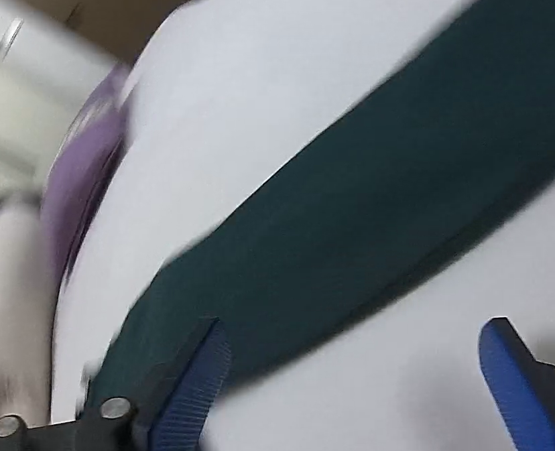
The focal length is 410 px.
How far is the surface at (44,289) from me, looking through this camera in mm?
974
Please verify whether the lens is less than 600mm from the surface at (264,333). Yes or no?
yes
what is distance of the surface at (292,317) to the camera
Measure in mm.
235
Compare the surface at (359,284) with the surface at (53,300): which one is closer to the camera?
surface at (359,284)
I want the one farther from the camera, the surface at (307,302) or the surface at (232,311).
surface at (232,311)
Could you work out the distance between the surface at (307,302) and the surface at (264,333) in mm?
39
